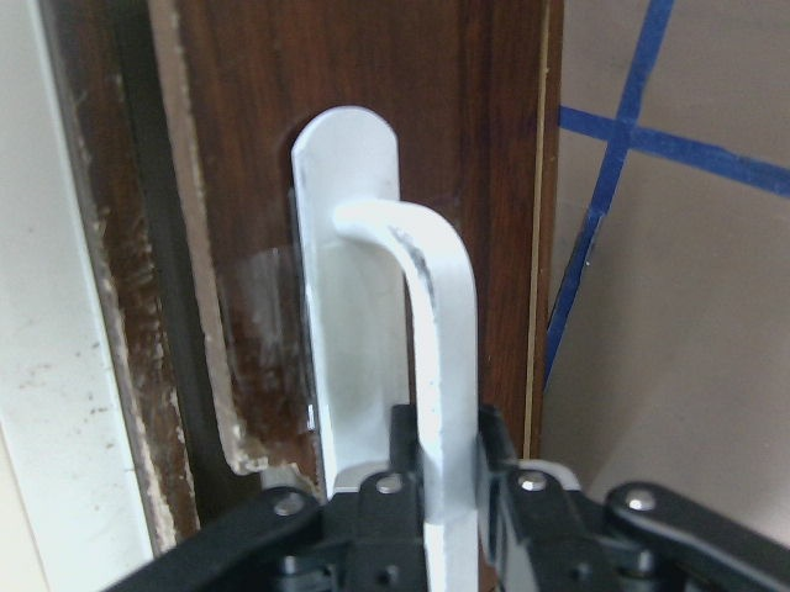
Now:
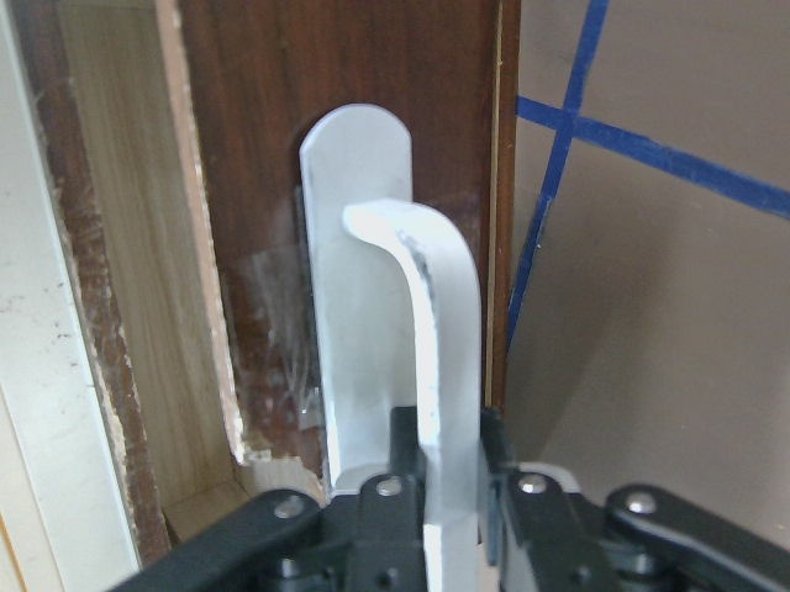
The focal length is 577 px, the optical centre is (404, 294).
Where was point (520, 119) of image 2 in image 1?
[563, 130]
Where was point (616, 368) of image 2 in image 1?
[682, 390]
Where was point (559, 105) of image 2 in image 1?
[612, 115]
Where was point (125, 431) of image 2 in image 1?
[176, 522]
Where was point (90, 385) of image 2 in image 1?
[129, 469]
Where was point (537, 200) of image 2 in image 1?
[585, 215]
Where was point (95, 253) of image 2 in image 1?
[145, 302]
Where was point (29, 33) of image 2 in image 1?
[68, 18]
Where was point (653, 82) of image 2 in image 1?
[729, 88]
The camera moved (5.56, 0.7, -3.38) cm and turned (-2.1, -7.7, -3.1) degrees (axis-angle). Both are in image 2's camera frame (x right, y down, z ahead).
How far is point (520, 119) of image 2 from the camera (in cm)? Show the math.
Same point in image 1: (563, 130)
Lens distortion: small
Without the rotation = (563, 130) rotated by (2.1, 7.7, 3.1) degrees = (663, 110)
Parallax in x = 663 - 520 = 143 px
Pixels from centre = 663 - 404 = 259 px
Depth = (focal length · move right - pixels from centre · move ahead) / parallax = (577 · 5.56 - 259 · (-3.38)) / 143 = (3208.12 - (-875.42)) / 143 = 4083.54 / 143 = 28.6 cm
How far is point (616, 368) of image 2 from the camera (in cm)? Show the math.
Same point in image 1: (682, 390)
Lens distortion: small
Without the rotation = (682, 390) rotated by (2.1, 7.7, 3.1) degrees = (777, 393)
Parallax in x = 777 - 616 = 161 px
Pixels from centre = 777 - 404 = 373 px
Depth = (focal length · move right - pixels from centre · move ahead) / parallax = (577 · 5.56 - 373 · (-3.38)) / 161 = (3208.12 - (-1260.74)) / 161 = 4468.86 / 161 = 27.8 cm
